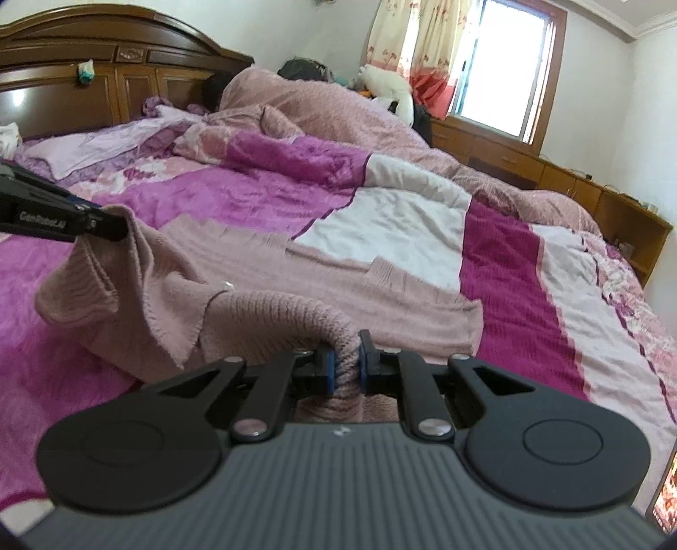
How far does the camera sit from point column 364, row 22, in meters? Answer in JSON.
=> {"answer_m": 2.314}
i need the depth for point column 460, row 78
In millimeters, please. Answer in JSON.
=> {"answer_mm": 2353}
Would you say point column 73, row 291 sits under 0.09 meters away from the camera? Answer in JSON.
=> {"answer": false}
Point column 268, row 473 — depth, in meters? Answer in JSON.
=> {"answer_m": 0.043}
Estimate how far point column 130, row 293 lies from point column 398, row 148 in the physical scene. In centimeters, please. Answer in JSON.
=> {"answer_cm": 123.1}
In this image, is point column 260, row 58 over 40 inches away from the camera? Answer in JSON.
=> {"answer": true}
